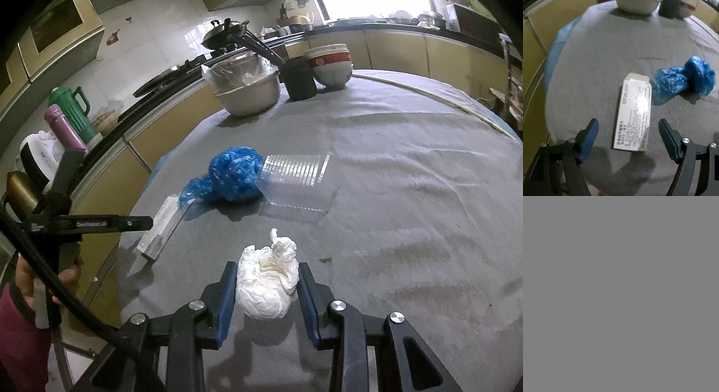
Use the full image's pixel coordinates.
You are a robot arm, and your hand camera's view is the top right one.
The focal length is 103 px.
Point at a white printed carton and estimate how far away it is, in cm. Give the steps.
Location: (634, 114)
Opposite edges: (618, 110), (650, 114)
Size in the image = sqrt((650 - 618)^2 + (114 - 110)^2) = 32 px
Real size: about 4.7 cm
Depth = focal length * real size / size in the image = 103 * 4.7 / 32 = 15.1 cm
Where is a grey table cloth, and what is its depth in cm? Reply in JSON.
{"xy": [611, 54], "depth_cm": 19.6}
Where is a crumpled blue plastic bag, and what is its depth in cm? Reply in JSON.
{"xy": [685, 81], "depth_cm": 16.1}
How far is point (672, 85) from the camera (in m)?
0.155
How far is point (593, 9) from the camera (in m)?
0.278
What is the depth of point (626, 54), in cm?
20.1
